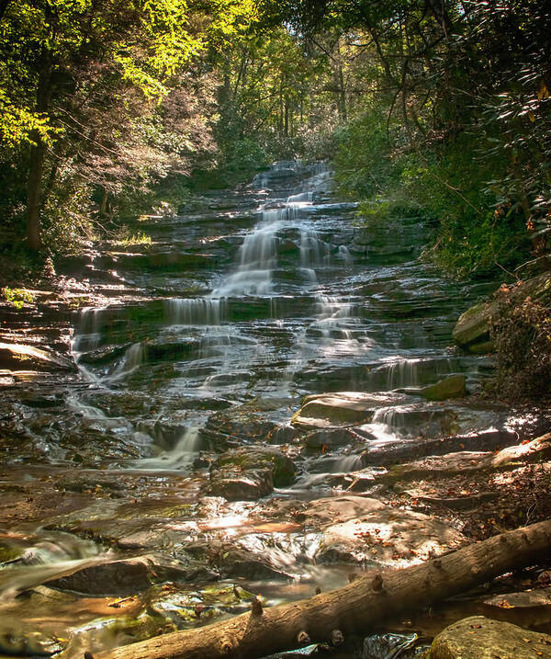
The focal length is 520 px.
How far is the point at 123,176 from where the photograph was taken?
19.1 meters

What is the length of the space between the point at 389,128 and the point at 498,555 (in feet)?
58.4

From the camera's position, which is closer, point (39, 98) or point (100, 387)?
point (100, 387)

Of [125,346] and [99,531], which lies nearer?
[99,531]

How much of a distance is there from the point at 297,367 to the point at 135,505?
689cm

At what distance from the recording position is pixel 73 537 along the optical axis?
16.8 ft

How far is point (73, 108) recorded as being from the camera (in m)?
16.7

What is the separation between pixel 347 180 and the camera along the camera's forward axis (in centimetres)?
1894

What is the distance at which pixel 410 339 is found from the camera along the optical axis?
13969 millimetres

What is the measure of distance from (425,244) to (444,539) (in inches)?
653

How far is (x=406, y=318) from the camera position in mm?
15039

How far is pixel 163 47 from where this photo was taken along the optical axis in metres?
14.1

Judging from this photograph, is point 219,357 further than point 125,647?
Yes

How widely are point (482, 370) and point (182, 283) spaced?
11476 millimetres

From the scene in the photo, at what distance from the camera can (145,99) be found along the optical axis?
1859 cm

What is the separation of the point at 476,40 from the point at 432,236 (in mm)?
13878

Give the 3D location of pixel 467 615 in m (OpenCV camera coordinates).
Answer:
(1.21, 1.80, 3.26)

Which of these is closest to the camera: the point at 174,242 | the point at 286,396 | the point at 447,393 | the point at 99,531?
the point at 99,531

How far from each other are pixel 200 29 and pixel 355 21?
39.3ft

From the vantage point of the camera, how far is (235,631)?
281cm

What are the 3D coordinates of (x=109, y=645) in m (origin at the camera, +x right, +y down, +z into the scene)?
(-1.03, 1.97, 3.22)

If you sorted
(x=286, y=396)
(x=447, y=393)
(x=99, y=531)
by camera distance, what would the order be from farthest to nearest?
(x=286, y=396) > (x=447, y=393) > (x=99, y=531)

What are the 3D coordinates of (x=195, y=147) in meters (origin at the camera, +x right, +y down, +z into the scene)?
(-4.01, -9.07, 25.81)
